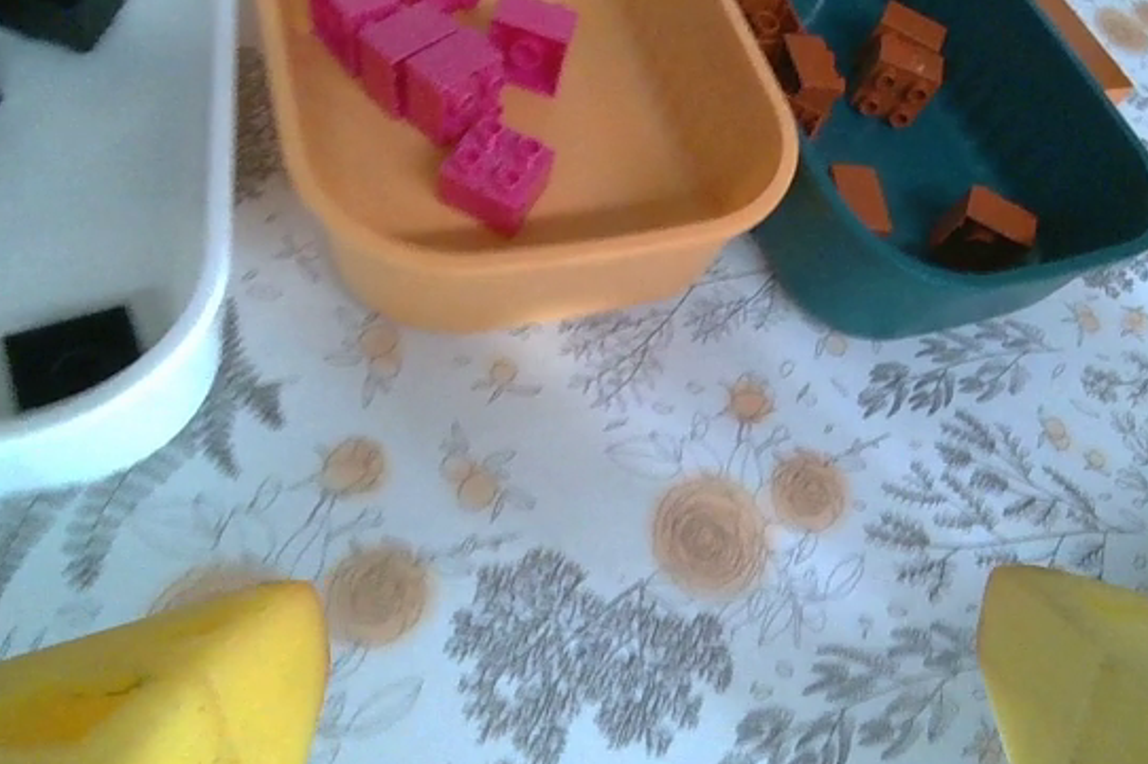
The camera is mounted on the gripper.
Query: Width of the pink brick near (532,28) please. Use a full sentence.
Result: The pink brick near (532,28) is approximately 29 millimeters in width.
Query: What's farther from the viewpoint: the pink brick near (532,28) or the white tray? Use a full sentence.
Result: Comparing the white tray and the pink brick near (532,28), the more distant object is the pink brick.
